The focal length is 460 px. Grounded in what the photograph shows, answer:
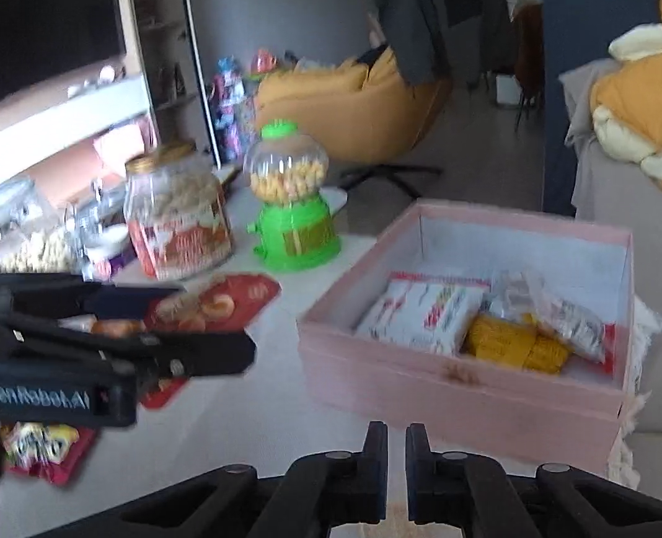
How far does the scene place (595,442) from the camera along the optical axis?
198 mm

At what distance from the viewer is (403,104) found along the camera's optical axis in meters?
1.50

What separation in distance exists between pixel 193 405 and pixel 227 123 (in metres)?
2.86

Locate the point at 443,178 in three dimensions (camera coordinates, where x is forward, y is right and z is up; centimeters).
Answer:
(206.8, 50.8, 42.4)

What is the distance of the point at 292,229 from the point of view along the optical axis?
45.9cm

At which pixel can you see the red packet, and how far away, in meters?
(214,302), 0.212 meters

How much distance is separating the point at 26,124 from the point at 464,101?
311.5 centimetres

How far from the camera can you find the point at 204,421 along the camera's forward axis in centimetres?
30.8

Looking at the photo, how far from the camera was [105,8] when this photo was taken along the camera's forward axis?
1.93m

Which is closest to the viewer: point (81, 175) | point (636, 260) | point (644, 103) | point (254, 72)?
point (636, 260)

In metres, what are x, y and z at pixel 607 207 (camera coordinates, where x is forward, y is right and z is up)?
(0.702, 0.476, 0.120)

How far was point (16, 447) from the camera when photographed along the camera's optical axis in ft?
0.94

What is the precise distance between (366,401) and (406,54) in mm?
1281

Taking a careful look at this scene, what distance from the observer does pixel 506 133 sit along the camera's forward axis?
265.3cm

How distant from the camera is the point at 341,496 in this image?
3.08 inches

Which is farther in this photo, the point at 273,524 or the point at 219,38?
the point at 219,38

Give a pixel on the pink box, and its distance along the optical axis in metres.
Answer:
[449, 383], 0.233 metres

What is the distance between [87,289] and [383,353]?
0.16 m

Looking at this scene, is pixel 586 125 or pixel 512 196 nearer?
pixel 586 125
